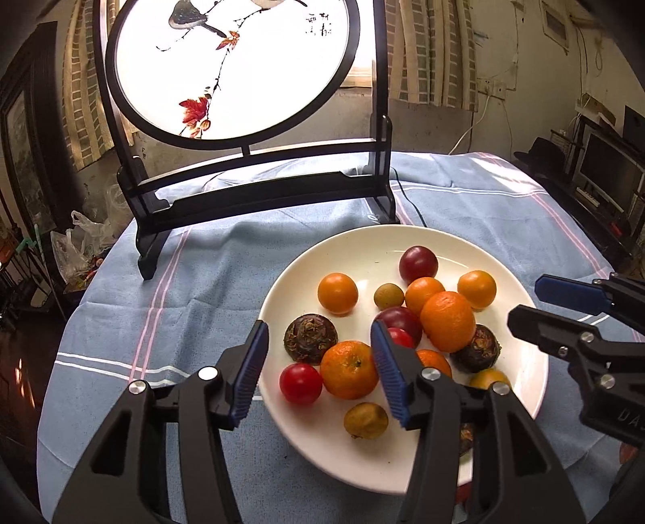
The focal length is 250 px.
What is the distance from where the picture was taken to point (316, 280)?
0.236 metres

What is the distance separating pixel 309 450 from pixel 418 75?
2.985ft

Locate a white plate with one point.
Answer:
(520,386)

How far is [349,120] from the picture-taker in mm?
856

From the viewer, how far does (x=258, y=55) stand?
193 mm

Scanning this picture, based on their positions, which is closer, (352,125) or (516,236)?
(516,236)

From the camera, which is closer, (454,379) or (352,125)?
(454,379)

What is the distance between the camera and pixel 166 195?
429 mm

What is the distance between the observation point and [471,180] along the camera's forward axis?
419mm

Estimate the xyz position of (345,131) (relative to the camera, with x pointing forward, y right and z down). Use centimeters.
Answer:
(88.8, 10.5, -53.7)

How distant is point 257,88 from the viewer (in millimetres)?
221

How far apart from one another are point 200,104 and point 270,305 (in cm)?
23.5

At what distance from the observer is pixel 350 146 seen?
28.0 centimetres

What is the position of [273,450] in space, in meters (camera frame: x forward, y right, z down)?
(0.140, -0.033, 0.134)

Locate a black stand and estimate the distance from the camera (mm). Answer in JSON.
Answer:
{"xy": [257, 193], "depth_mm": 309}

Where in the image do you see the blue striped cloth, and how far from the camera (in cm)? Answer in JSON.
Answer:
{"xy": [161, 306], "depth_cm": 24.0}

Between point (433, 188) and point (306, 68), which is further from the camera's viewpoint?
point (433, 188)

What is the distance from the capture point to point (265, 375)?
0.518ft

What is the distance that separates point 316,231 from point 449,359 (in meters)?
0.223

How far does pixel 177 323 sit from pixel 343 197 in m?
0.255
